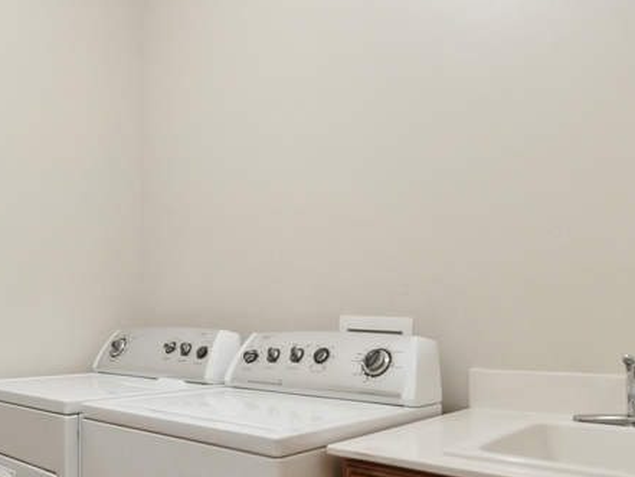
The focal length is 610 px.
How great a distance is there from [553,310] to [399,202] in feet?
1.73

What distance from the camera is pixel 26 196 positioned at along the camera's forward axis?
2199 millimetres

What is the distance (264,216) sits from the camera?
2.17m

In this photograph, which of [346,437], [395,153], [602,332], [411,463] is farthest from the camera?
[395,153]

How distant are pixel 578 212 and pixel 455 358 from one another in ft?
1.53

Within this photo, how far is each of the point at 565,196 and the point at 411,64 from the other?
60 centimetres

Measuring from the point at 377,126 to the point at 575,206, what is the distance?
62cm

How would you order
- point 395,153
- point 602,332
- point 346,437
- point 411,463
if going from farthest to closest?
point 395,153 → point 602,332 → point 346,437 → point 411,463

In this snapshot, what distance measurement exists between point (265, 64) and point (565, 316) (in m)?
1.32

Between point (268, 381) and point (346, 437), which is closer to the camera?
point (346, 437)

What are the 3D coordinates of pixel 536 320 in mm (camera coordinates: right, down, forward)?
(536, 214, 1572)

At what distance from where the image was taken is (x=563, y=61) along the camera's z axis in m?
1.62

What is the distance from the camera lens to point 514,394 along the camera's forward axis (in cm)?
156

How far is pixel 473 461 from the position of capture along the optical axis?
100 centimetres

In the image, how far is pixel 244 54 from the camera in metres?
2.32

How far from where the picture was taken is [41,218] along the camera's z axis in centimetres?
223

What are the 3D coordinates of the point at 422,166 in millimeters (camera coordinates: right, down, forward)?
(285, -189, 1811)

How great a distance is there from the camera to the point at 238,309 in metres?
2.20

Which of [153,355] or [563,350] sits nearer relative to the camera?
[563,350]

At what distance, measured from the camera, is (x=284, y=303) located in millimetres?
2069

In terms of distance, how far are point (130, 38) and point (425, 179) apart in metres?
1.59

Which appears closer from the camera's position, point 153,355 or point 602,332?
point 602,332

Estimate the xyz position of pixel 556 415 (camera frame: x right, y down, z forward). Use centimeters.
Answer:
(57, 43, 149)
